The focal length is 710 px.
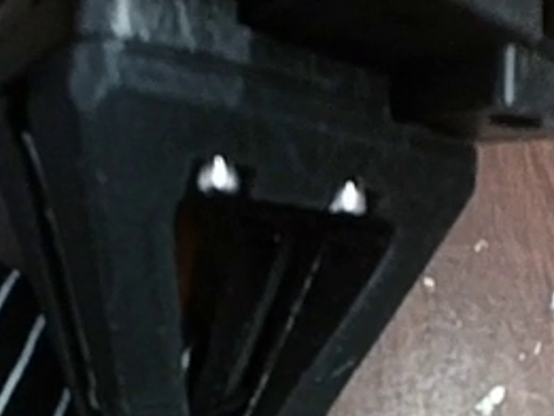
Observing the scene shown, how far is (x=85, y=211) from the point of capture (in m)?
0.080

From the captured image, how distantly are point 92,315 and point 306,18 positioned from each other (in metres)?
0.045

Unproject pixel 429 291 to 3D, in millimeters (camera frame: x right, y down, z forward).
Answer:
(34, 18, 156)

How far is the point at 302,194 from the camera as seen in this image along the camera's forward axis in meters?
0.092

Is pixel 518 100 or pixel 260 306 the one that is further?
pixel 260 306

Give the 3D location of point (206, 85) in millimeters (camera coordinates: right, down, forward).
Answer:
(-8, -14, 81)

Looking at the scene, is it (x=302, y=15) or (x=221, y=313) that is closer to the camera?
(x=302, y=15)

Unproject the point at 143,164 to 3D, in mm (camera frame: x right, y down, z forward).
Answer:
(-15, -5, 80)

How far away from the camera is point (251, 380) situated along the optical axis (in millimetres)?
110

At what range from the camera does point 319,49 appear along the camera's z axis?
0.296 ft

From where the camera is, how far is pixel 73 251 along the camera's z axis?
0.086 m

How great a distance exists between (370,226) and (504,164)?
0.302ft

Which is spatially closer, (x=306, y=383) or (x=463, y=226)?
(x=306, y=383)

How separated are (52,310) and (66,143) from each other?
3.4 centimetres

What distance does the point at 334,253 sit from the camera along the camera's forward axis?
109mm

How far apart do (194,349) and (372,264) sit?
0.035m

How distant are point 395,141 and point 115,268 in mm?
43

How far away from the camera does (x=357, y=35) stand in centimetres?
8.5

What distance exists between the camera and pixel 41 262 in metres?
0.100

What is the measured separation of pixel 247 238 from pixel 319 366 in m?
0.025

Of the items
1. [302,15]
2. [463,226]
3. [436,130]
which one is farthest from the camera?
[463,226]

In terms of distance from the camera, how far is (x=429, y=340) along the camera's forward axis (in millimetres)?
149

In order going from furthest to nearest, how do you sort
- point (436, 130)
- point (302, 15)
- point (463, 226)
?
point (463, 226) > point (436, 130) > point (302, 15)
